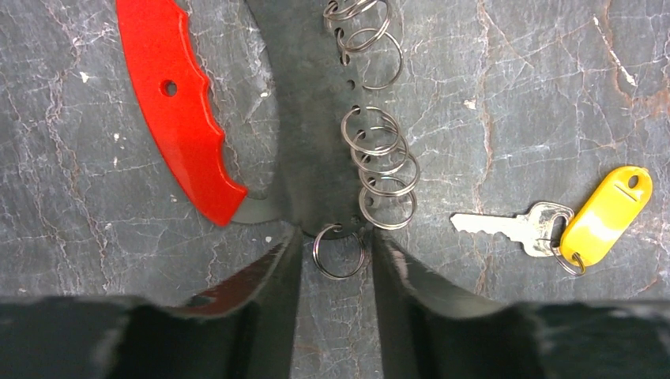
In real life, the yellow key is about 49 millimetres long.
